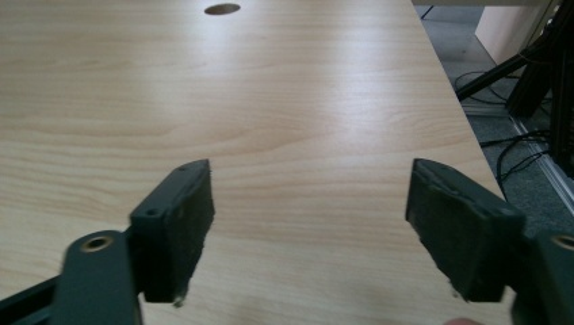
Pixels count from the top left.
How far is the surface at (20, 148) from me, looking through this camera?
approx. 20.4 centimetres

Tell me which of the surface at (153, 229) and the surface at (96, 95) sits nearer to the lens.
the surface at (153, 229)

Work out how far the surface at (96, 95) is from the surface at (20, 148).
approx. 7.1 centimetres

Distance of the surface at (391, 119) relative to the surface at (447, 42)?
approx. 214.5 centimetres

How far is the surface at (180, 207) from where the picture was taken?
approx. 7.3 centimetres

Distance of the surface at (383, 50) from the lens?
approx. 28.5 centimetres

